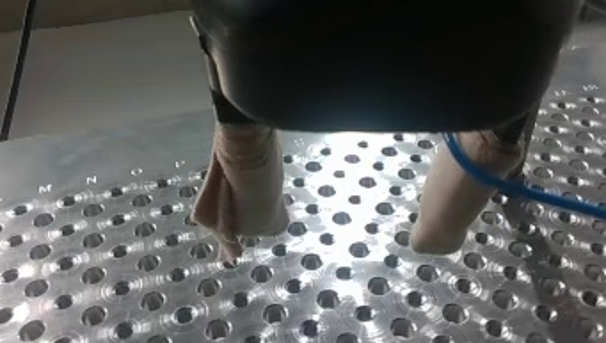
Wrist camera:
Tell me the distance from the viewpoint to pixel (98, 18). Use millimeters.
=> ~2254 millimeters
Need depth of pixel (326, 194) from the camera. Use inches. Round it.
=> ~10 inches
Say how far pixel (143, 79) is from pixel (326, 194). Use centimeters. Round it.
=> ~176 centimeters
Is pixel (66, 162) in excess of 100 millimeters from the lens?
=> Yes
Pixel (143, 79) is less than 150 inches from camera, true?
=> Yes
